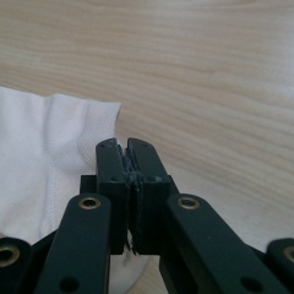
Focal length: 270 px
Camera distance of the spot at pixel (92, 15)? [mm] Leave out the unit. 269
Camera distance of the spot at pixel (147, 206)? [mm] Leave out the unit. 80
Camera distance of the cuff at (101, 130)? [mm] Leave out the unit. 148
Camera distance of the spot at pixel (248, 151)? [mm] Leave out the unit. 168
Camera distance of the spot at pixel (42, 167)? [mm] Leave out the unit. 156
